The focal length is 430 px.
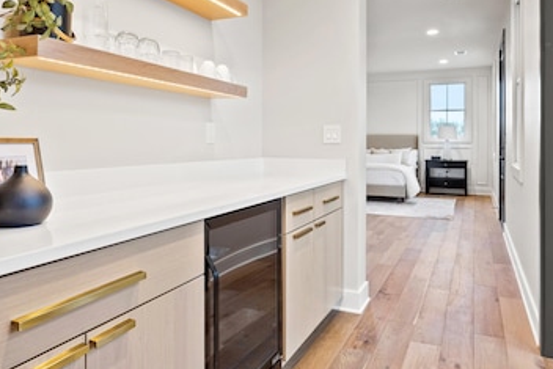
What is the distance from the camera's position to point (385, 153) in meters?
8.05

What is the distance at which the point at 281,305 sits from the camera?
185cm

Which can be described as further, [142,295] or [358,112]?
[358,112]

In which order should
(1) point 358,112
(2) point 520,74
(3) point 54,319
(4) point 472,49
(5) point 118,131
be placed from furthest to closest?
(4) point 472,49 > (2) point 520,74 > (1) point 358,112 > (5) point 118,131 > (3) point 54,319

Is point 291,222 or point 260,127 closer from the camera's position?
point 291,222

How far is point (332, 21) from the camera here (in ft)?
8.35

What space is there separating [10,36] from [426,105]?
27.8 feet

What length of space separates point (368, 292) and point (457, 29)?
416cm

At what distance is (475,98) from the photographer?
823cm

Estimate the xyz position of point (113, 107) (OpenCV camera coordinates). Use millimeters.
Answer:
(-656, -317, 1722)

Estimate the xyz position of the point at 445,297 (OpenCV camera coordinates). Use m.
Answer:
(1.14, 0.75, 2.89)

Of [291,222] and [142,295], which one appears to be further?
[291,222]

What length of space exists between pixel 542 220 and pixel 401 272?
5.01 feet

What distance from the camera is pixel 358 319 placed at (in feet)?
8.45

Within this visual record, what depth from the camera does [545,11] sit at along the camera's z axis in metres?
1.94

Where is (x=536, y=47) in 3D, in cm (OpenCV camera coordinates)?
(143, -75, 224)

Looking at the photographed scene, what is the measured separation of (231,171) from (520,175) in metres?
2.19

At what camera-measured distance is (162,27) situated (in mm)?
1961

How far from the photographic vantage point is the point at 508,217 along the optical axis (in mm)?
4403

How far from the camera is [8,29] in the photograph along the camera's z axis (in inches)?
51.9

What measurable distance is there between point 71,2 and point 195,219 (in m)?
0.88

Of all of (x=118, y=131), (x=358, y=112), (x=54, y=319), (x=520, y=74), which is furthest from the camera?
(x=520, y=74)

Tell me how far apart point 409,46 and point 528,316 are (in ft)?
16.0
